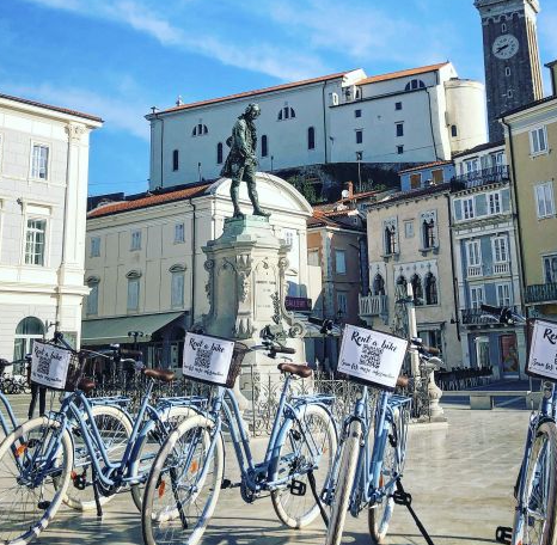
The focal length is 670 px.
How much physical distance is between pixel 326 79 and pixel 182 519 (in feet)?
250

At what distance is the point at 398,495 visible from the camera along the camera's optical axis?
16.4 feet

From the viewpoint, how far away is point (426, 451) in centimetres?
1062

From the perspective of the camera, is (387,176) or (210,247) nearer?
(210,247)

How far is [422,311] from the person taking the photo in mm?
43045

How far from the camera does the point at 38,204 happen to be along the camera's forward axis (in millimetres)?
30580

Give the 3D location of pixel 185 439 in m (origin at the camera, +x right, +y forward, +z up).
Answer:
(-0.71, 5.18, -1.28)

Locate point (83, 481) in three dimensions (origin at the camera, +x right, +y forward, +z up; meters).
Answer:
(-1.59, 5.49, -1.69)

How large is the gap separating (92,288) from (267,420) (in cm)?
3523

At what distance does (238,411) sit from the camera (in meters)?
5.41

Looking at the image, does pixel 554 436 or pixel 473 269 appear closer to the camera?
pixel 554 436

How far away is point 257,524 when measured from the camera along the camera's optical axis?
5.88 meters

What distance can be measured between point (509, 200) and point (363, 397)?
36708mm

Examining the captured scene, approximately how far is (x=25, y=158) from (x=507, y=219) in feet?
86.6

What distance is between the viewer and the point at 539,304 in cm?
3565

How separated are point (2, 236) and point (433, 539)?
2770cm

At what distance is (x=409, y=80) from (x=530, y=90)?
14.2 m

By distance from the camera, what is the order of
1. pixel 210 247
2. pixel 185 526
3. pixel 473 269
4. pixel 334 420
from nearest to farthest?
1. pixel 185 526
2. pixel 334 420
3. pixel 210 247
4. pixel 473 269

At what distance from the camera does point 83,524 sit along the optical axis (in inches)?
232

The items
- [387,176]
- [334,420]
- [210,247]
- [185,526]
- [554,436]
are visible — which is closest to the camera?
[554,436]

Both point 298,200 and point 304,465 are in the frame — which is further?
point 298,200

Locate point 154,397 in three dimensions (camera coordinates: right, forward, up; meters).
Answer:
(-2.36, 12.82, -2.38)

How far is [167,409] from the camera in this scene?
552 centimetres
